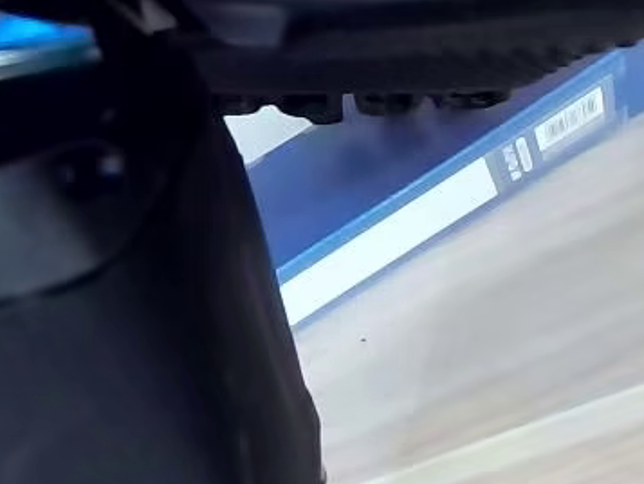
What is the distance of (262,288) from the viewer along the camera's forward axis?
0.07 metres

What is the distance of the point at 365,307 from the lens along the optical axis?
0.18 m

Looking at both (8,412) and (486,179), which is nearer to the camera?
(8,412)

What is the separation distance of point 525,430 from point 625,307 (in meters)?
0.04

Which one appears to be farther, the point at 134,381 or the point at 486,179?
the point at 486,179

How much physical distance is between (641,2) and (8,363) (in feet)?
0.23

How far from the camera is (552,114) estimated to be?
16.3 centimetres

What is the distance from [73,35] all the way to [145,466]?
0.143 feet

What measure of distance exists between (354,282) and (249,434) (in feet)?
0.41

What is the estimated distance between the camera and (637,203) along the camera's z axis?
0.15m

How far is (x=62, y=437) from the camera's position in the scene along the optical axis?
0.05 metres

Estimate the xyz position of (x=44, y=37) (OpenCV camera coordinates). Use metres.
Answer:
(-0.029, -0.021, 0.055)

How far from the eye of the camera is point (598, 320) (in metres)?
0.14

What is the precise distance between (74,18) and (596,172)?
0.15 meters

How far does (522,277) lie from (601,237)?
0.02 m

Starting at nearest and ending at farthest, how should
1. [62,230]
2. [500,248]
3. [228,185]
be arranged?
1. [62,230]
2. [228,185]
3. [500,248]

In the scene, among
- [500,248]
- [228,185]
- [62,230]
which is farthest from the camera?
[500,248]

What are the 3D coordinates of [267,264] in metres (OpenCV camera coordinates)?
(-0.008, 0.003, 0.079)

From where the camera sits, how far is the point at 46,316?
0.05 metres

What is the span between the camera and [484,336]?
6.00 inches

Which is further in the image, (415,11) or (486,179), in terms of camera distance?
(486,179)

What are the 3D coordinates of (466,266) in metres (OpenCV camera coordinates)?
(0.044, 0.008, 0.169)

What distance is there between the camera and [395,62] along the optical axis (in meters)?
0.07
